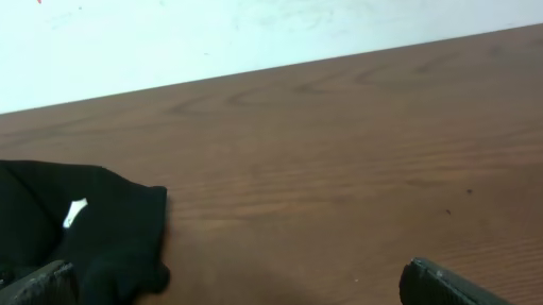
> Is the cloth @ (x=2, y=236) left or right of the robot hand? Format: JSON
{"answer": "left"}
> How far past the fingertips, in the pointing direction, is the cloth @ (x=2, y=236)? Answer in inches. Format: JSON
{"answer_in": 5.4}
